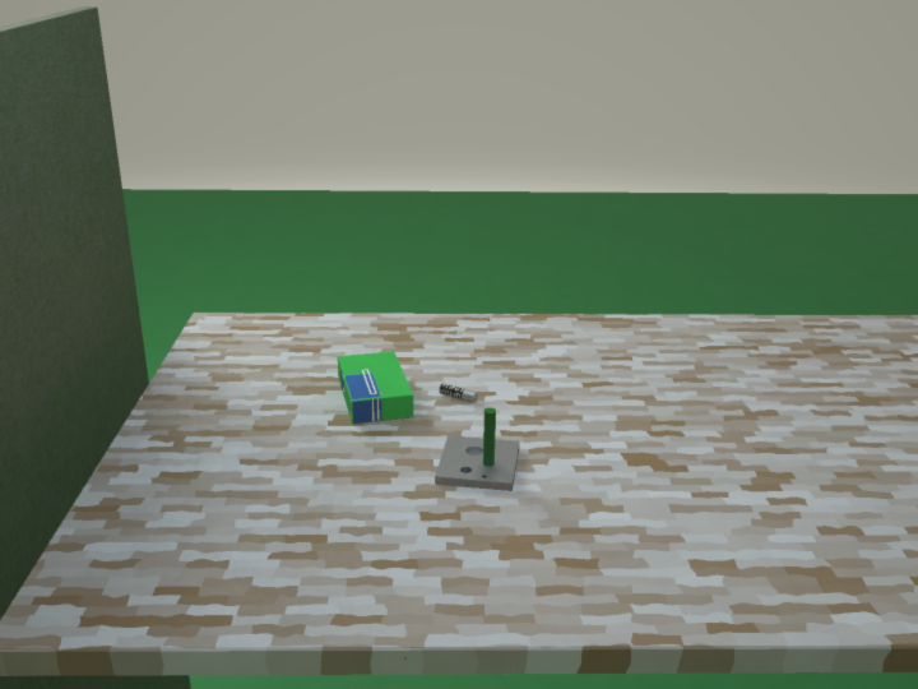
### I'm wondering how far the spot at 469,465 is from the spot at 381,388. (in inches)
7.0 inches.

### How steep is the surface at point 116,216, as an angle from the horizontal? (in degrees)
90°.

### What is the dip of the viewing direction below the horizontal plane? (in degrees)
24°.

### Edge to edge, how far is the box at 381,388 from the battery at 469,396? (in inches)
1.7 inches.

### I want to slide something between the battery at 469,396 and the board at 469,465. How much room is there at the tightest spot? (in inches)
3.9 inches.

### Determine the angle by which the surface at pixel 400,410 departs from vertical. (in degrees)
0°.

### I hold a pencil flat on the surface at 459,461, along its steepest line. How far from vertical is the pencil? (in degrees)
89°.

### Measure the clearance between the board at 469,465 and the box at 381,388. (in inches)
2.9 inches.

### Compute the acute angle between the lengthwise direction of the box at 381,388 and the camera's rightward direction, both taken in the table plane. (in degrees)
76°.

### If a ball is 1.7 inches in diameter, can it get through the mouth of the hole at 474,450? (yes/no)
No.

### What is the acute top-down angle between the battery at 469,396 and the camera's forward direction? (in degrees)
60°.

